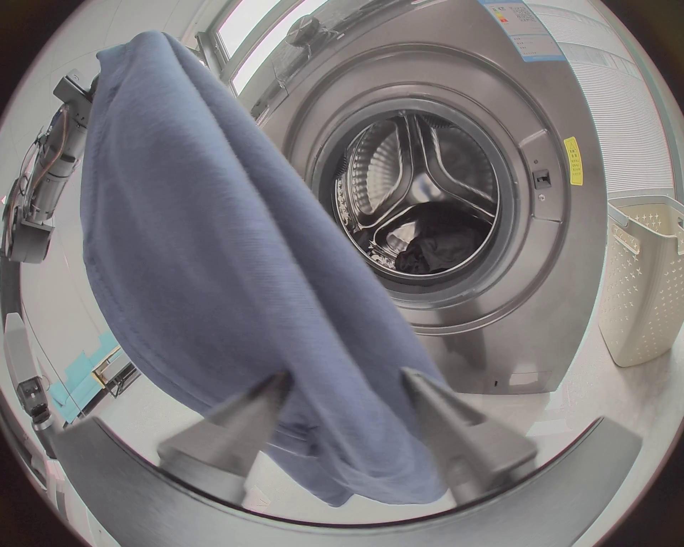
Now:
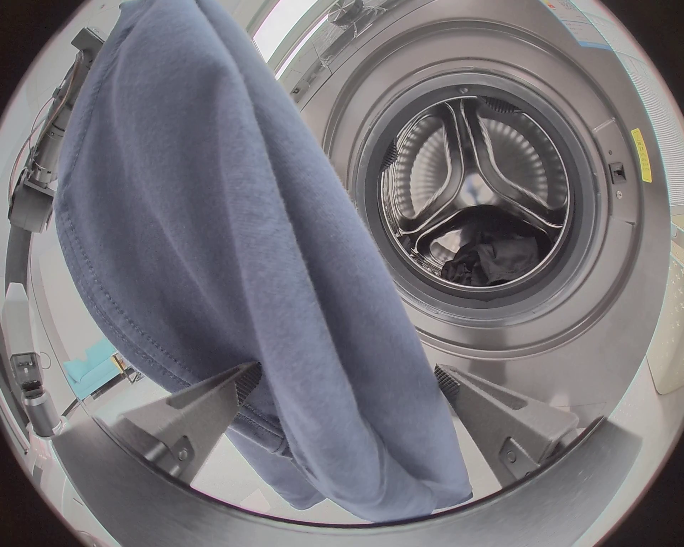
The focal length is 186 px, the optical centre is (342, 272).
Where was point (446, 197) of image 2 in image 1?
[399, 194]
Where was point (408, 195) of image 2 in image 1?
[365, 192]
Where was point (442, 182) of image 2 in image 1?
[395, 182]
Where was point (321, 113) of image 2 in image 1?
[281, 127]
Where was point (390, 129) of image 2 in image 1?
[341, 144]
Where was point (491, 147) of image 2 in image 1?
[439, 149]
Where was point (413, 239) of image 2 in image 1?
[371, 233]
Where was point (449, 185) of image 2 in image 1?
[401, 184]
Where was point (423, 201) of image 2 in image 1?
[380, 197]
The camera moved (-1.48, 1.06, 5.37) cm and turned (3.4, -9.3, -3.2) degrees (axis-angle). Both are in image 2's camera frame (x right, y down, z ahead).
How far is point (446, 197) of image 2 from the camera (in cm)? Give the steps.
Same point in image 1: (399, 194)
Lens distortion: too large to triangulate
Estimated depth: about 41.7 cm
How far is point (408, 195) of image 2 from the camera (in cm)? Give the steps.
Same point in image 1: (365, 192)
Lens distortion: too large to triangulate
Estimated depth: about 50.0 cm
